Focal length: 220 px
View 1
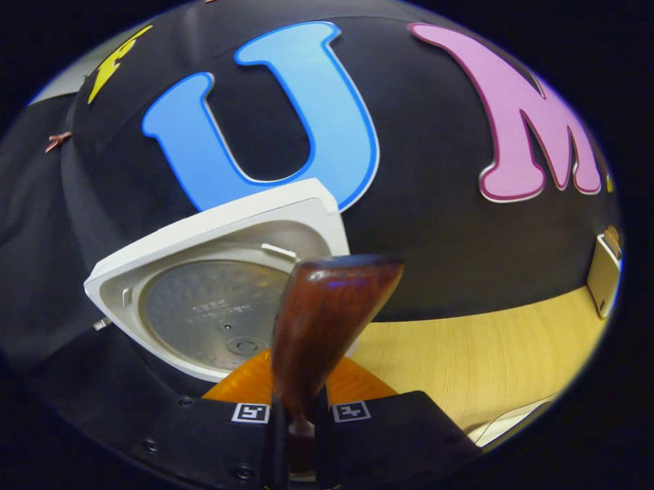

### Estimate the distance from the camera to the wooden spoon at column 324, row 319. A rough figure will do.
Roughly 60 mm.

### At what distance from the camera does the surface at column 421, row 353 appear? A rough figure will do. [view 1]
368 mm.

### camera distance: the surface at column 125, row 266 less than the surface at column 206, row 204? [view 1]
yes

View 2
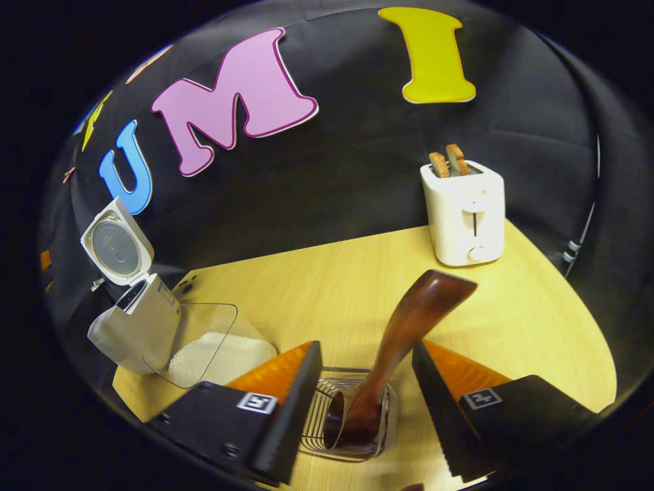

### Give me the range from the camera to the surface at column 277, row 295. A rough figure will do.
Maybe 436 mm.

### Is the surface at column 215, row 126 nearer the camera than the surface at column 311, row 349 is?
no

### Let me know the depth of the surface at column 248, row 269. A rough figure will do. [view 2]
Close to 599 mm.

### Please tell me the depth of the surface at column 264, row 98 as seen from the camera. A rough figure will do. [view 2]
It's 297 mm away.

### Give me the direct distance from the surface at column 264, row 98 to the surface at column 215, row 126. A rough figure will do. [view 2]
They're about 121 mm apart.

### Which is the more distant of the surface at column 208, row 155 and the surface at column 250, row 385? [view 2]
the surface at column 208, row 155

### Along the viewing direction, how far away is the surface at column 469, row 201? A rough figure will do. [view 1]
Somewhere near 226 mm.

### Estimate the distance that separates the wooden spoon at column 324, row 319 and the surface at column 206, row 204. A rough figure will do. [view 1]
Around 285 mm.

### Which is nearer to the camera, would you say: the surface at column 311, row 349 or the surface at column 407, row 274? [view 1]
That would be the surface at column 311, row 349.

